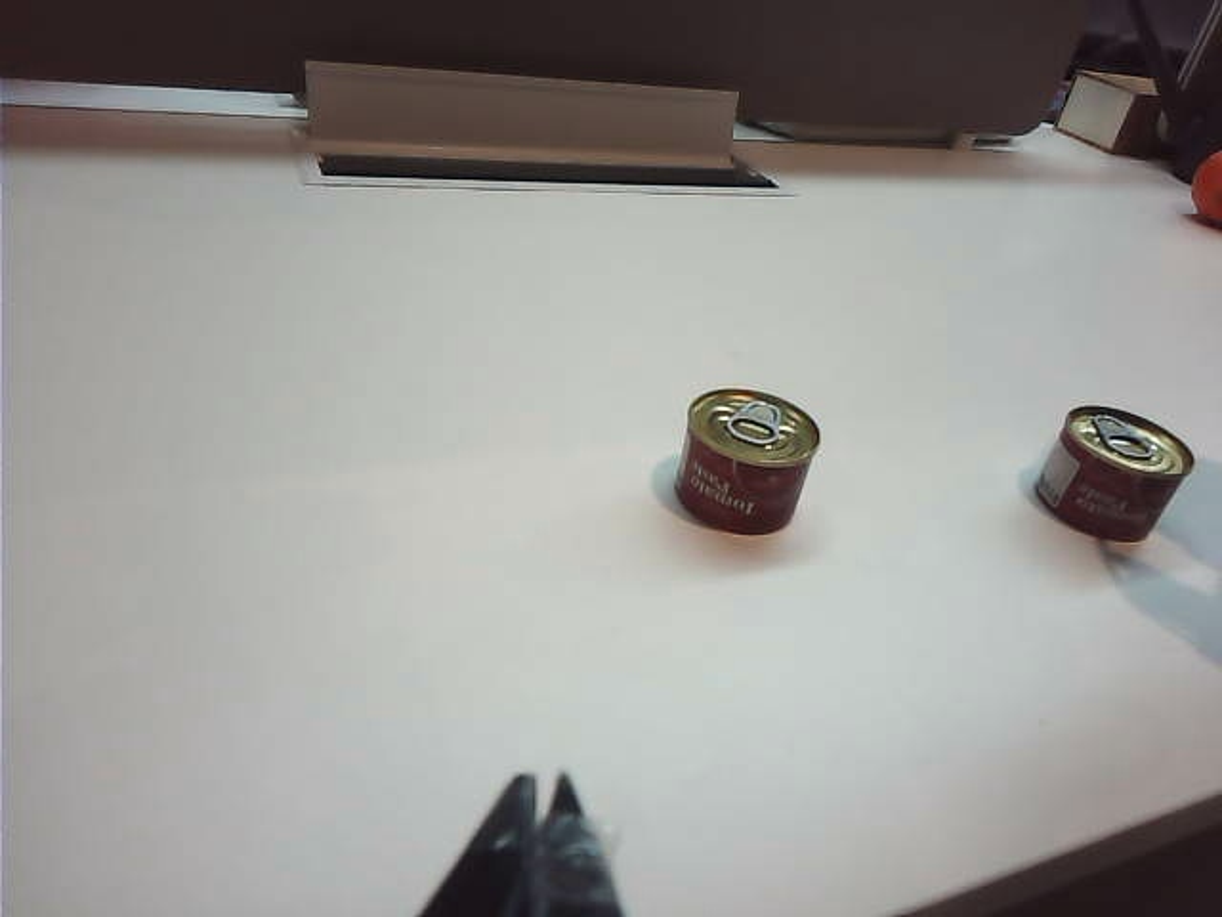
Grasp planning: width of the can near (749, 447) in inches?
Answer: A grasp on the can near (749, 447) requires a jaw opening of about 1.9 in.
